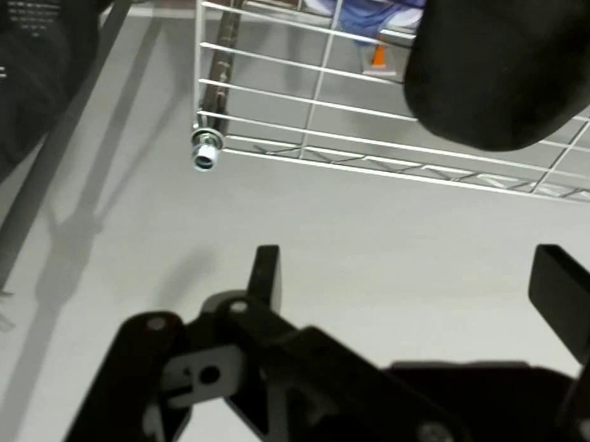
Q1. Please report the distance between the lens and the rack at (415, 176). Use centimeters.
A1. 44.7 cm

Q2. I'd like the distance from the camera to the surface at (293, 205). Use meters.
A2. 0.790 m

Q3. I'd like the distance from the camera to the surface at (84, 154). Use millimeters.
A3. 861 mm

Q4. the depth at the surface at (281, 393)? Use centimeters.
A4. 9.6 cm

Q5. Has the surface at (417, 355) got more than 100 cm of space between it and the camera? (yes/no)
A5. No

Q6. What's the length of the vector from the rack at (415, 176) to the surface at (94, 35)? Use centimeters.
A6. 29.4 cm

